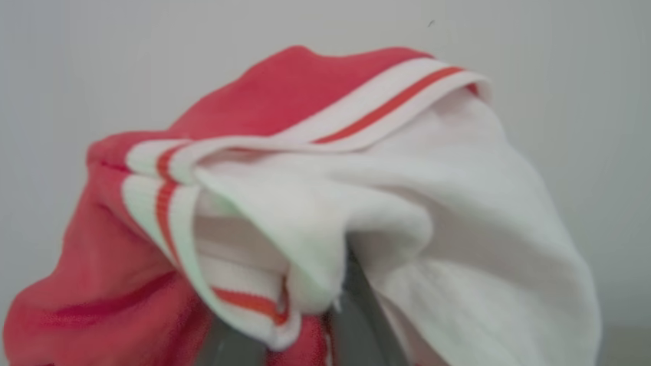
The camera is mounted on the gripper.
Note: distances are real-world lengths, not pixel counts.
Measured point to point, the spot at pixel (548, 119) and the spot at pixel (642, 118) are 0.103 metres apart.
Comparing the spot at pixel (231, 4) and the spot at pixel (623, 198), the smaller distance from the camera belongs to the spot at pixel (231, 4).
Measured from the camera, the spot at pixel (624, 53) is 0.417 metres away.
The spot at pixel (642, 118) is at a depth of 0.451 metres.
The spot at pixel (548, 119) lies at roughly 0.465 metres from the camera.
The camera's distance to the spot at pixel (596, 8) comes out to 0.399 metres.
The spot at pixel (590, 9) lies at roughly 0.401 metres from the camera.
